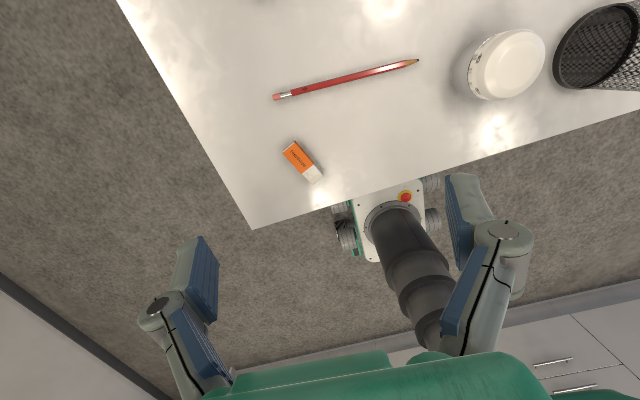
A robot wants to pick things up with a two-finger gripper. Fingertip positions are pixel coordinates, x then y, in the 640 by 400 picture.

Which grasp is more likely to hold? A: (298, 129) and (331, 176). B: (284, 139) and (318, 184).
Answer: B

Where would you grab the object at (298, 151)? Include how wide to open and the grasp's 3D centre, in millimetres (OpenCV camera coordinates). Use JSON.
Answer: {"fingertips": [[291, 172], [316, 151]], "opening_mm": 46, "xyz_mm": [-23, -52, 325]}

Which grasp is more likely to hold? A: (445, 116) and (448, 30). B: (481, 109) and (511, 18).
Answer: B

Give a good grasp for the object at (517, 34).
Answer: [[482, 108], [506, 19]]

